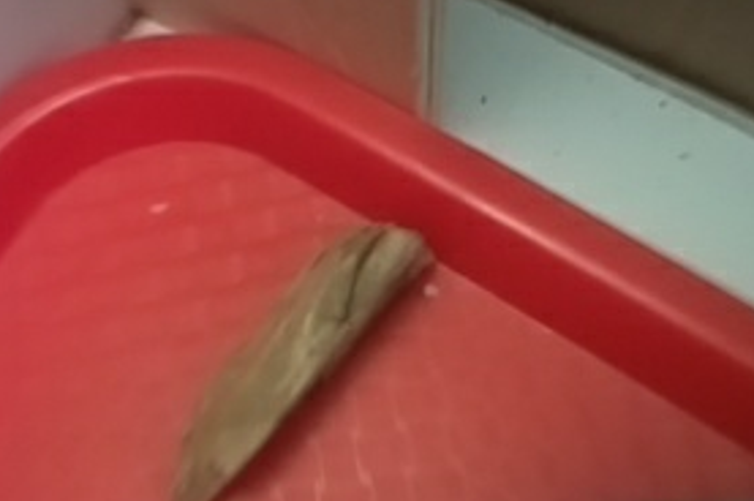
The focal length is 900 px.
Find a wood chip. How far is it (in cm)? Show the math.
Location: (366, 265)
Edges: (174, 486), (399, 230)
Size in pixels = sqrt((399 - 174)**2 + (486 - 230)**2) = 341 px
True size ~ 6.0 cm
Depth = focal length * true size / size in pixels = 900 * 6.0 / 341 = 15.8 cm
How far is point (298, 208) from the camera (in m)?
0.176
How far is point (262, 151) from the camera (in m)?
0.180
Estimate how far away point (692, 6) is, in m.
0.168
